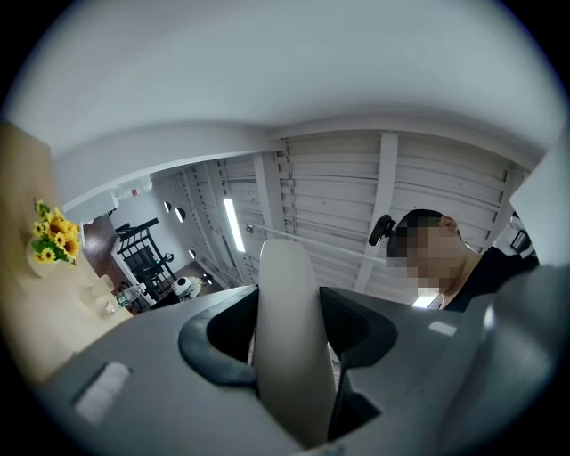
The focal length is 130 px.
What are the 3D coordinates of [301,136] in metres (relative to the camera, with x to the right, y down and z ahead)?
(0.209, -1.200, 1.646)

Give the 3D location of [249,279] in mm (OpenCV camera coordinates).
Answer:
(-1299, 1962, 4542)

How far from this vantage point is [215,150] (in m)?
1.04

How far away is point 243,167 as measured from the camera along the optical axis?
8.458 ft

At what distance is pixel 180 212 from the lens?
3.62m

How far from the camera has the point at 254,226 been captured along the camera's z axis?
245.8 cm

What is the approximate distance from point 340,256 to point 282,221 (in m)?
1.20

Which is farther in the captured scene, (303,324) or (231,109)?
(231,109)

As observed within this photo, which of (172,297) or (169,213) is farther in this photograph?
(169,213)

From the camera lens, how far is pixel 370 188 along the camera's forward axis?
144.8cm

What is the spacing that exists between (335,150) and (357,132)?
347 mm

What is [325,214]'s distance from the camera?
1962 mm

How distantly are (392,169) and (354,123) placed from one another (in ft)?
1.89

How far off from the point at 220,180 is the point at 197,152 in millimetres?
2566

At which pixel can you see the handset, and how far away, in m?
[289,339], 0.069 m

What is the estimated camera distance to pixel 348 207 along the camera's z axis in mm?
1717

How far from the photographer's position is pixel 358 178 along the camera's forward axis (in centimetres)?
148.9

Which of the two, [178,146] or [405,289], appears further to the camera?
[405,289]
